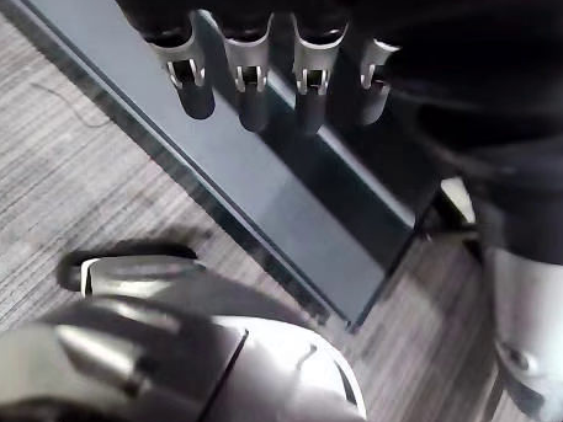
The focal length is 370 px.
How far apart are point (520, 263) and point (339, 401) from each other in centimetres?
10.2

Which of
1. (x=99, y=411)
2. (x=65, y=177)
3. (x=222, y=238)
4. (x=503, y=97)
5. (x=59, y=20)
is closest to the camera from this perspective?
(x=503, y=97)

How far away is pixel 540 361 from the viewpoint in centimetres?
10.3

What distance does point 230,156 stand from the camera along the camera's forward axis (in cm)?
51.7

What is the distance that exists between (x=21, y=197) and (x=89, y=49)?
22.9 cm

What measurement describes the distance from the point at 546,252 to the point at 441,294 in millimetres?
854

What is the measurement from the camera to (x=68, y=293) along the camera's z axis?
542 millimetres

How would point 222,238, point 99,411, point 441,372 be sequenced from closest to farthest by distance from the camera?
point 99,411
point 222,238
point 441,372

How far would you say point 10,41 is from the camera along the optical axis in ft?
1.82

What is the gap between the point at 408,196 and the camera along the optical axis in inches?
24.90

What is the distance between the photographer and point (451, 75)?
0.06 m

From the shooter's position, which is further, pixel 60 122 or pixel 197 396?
pixel 60 122

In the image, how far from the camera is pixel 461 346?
849mm

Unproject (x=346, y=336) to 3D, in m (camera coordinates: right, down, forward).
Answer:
(0.129, 0.246, 0.727)

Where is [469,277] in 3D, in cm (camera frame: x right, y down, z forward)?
(46.3, 16.3, 90.3)

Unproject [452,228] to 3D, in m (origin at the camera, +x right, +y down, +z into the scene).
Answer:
(0.392, 0.040, 0.843)

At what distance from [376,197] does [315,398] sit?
484 millimetres

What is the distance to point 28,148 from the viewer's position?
54.7cm

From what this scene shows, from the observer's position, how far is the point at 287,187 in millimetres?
546

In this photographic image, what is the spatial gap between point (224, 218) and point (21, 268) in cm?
29.1

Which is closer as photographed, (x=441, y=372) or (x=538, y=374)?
(x=538, y=374)

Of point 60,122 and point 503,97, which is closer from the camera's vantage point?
point 503,97

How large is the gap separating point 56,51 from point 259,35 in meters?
0.58
